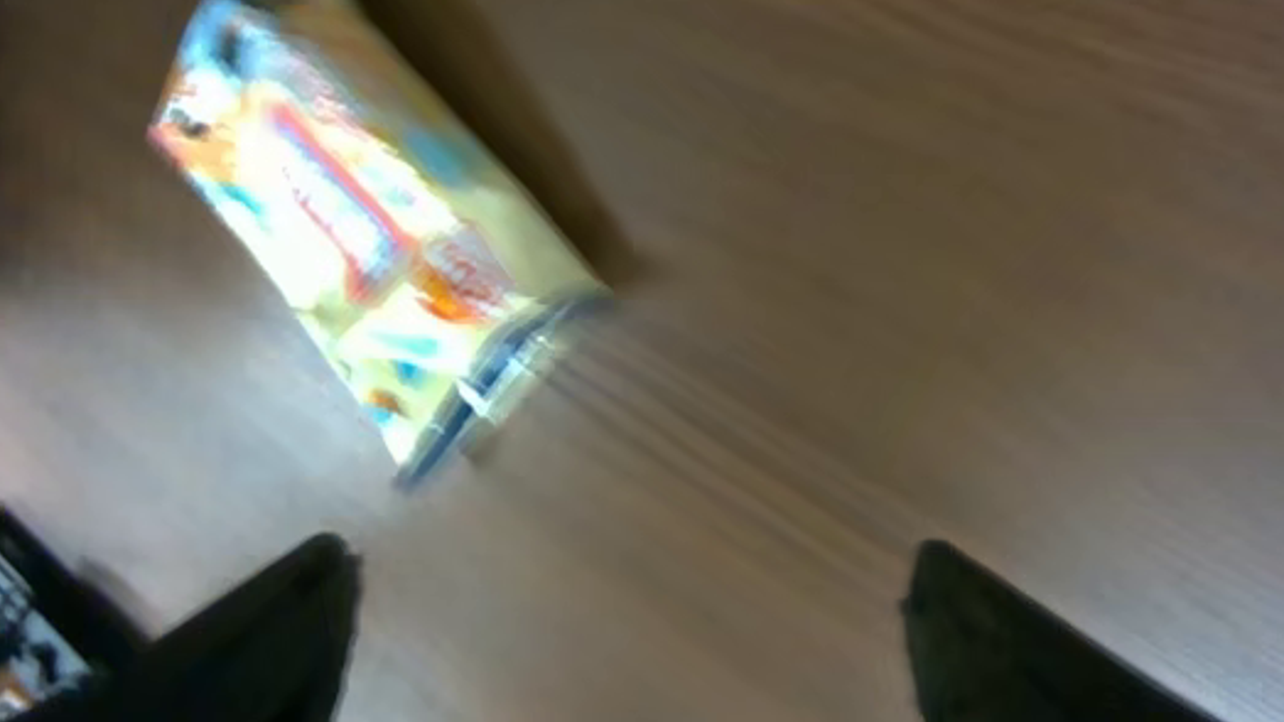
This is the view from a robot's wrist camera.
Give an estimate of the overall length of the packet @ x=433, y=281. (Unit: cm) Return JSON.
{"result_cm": 20.8}
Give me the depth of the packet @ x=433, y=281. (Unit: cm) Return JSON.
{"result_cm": 29.5}
